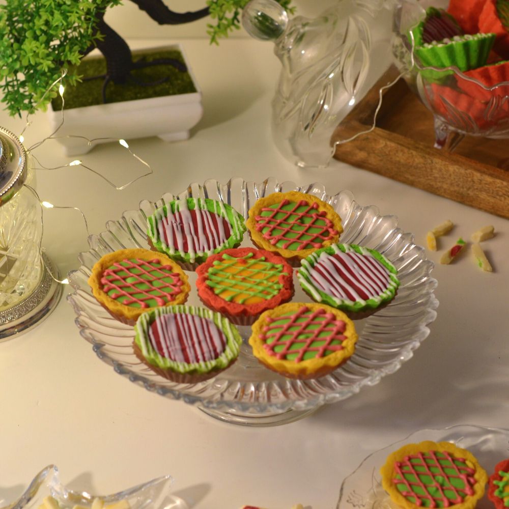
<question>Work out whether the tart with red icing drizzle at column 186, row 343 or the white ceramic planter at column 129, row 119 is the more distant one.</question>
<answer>the white ceramic planter</answer>
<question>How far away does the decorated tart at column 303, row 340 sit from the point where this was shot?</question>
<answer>69.9 centimeters</answer>
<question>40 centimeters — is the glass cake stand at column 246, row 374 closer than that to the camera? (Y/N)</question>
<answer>N</answer>
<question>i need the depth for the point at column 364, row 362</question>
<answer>71.0 centimeters</answer>
